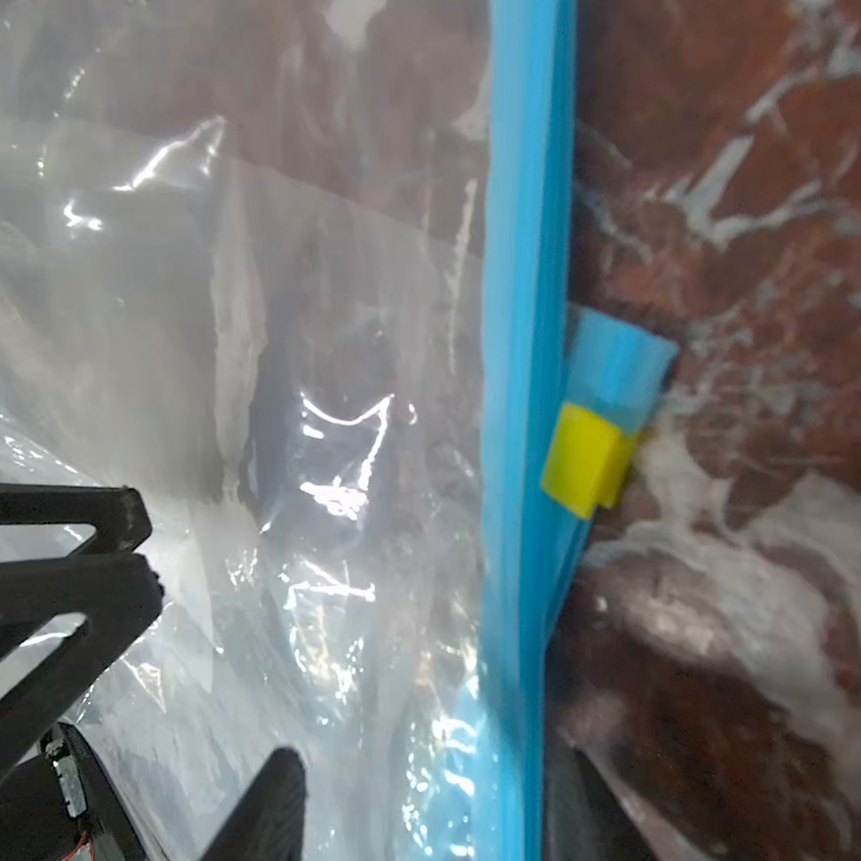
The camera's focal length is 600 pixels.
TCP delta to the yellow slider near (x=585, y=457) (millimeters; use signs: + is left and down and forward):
[-23, -46, 14]
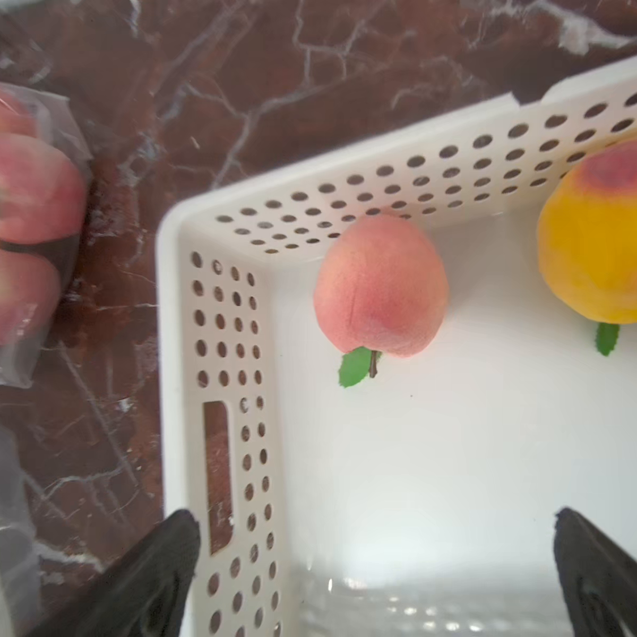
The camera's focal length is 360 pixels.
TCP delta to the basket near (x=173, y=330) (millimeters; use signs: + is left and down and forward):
[98, -6, 91]
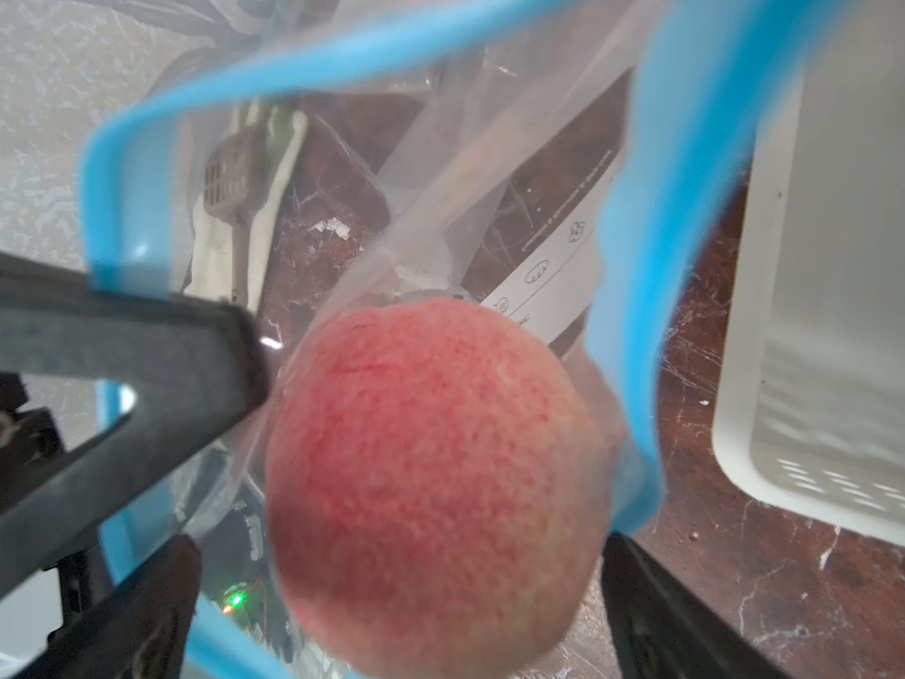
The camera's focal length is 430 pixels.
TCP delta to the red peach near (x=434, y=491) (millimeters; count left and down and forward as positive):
[-7, -23, -5]
